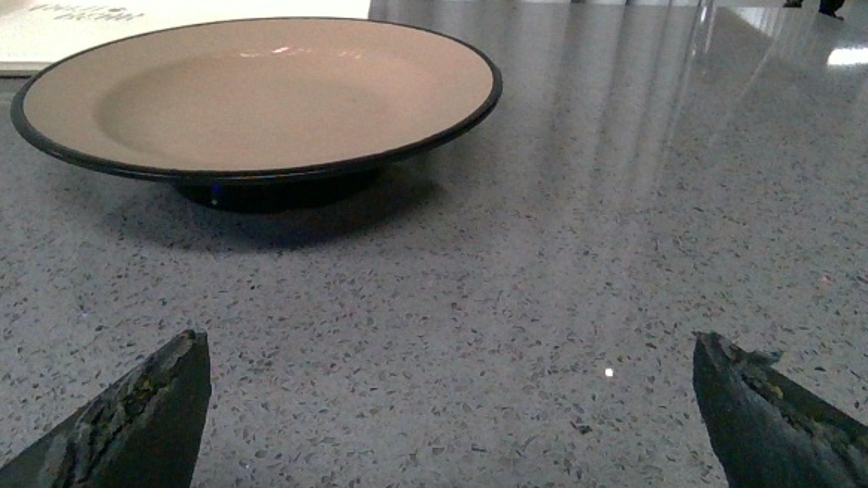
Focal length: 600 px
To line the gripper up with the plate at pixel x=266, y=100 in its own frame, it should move 0.081 metres to the left and 0.044 metres down.
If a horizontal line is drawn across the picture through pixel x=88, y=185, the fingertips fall below it.
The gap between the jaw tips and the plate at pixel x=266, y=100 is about 0.269 metres.
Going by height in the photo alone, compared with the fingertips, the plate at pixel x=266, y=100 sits higher.
